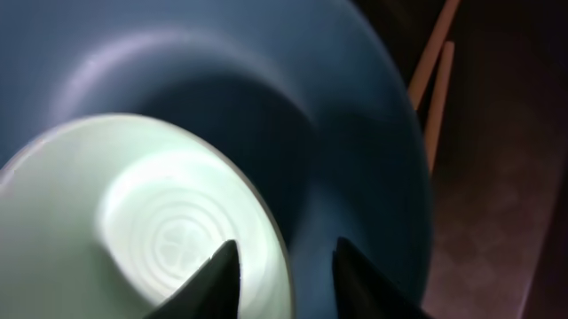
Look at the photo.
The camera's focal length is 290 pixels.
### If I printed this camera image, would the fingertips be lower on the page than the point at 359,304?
No

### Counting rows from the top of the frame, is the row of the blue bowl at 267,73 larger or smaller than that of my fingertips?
Smaller

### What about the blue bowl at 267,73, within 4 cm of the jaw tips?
No

